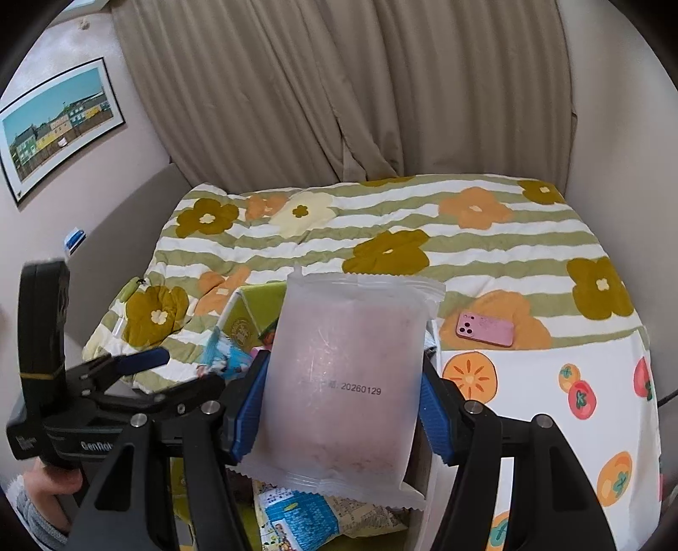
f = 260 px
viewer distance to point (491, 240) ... 637 mm.
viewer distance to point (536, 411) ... 214 mm.
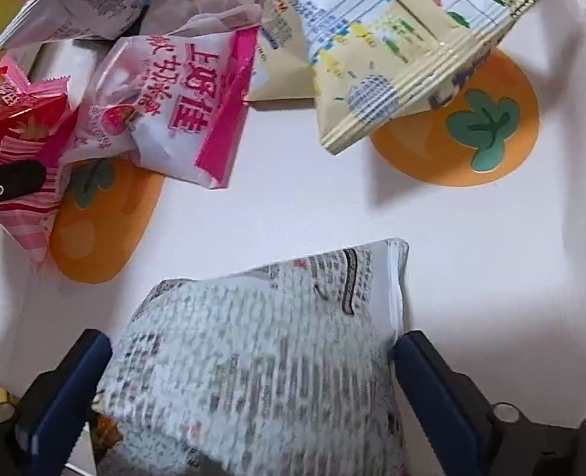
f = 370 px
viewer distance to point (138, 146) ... 149 mm.
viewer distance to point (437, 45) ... 82 mm.
